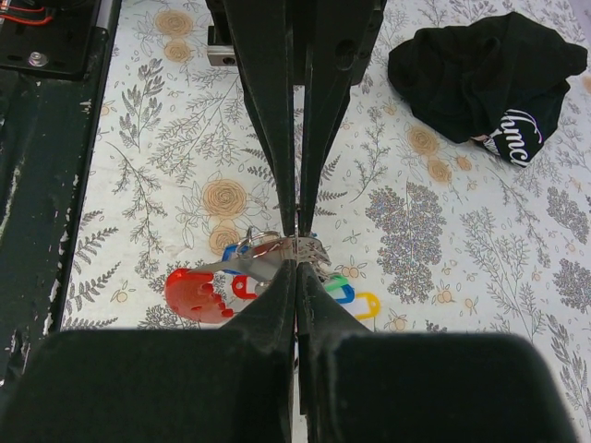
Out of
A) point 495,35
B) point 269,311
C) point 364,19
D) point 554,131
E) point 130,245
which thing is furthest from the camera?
point 554,131

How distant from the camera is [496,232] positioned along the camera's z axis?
0.388 metres

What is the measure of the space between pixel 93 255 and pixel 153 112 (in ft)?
0.476

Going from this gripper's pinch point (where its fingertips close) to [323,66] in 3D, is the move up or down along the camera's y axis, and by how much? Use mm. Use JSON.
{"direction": "up", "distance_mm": 74}

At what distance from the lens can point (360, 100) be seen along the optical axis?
412mm

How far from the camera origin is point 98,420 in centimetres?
3.0

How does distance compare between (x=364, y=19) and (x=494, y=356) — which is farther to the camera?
(x=364, y=19)

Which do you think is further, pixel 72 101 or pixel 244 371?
pixel 72 101

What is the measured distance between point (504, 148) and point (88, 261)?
0.435m

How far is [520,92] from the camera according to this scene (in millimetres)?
400

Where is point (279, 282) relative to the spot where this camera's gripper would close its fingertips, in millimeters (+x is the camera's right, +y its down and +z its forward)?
(-6, 0, -32)

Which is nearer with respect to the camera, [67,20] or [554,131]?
[67,20]

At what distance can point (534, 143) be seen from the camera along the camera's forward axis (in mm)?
407

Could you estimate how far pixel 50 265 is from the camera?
0.267 metres

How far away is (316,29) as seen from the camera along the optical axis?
0.383 ft

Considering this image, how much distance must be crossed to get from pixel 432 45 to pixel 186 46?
0.278 meters

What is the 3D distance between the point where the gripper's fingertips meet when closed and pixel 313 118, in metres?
0.061

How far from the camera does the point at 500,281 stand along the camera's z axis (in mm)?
366

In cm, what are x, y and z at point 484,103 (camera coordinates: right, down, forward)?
(19.2, -12.6, 37.1)

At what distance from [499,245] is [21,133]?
1.521 feet

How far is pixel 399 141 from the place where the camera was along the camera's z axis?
0.403 metres

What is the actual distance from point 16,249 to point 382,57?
16.94 inches

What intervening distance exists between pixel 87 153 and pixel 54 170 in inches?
1.12

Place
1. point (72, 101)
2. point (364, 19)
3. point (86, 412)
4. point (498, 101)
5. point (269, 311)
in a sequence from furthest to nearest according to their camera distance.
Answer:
point (498, 101)
point (72, 101)
point (364, 19)
point (269, 311)
point (86, 412)

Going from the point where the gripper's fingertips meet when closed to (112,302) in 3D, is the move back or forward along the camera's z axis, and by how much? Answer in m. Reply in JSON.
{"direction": "forward", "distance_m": 0.120}

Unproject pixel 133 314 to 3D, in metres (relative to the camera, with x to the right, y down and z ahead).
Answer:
(-0.124, 0.067, 0.270)

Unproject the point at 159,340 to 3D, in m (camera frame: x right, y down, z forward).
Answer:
(-0.013, 0.011, 0.034)
